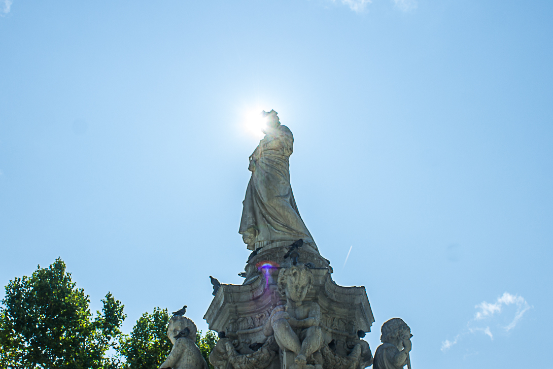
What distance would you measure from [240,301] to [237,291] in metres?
0.13

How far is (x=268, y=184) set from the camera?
8.97 m

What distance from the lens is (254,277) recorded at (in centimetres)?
740

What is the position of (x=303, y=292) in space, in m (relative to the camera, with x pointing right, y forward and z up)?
(0.31, 6.52, -1.26)

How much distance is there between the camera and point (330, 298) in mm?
7141

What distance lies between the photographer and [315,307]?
21.1 feet

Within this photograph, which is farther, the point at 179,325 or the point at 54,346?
the point at 54,346

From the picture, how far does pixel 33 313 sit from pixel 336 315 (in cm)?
1196

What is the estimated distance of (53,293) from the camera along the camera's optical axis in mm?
16693

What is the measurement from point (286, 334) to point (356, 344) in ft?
3.91

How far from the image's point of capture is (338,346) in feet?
22.6

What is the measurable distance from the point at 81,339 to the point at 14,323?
1955mm

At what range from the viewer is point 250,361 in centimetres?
646

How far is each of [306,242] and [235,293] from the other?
1.43m

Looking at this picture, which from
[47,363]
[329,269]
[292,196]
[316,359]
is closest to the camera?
[316,359]

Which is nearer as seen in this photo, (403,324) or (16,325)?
(403,324)

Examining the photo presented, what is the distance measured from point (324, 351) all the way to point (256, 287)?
4.35 feet

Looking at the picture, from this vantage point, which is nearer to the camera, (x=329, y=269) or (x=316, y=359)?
(x=316, y=359)

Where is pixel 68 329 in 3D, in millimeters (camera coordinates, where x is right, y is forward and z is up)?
(-6173, 16397, -4307)

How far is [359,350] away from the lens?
6.56 m

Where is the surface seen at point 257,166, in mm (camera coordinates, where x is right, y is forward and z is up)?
(-310, 9375, 290)

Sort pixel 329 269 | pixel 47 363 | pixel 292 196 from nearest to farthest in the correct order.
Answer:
pixel 329 269 < pixel 292 196 < pixel 47 363

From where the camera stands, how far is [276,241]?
27.2 feet
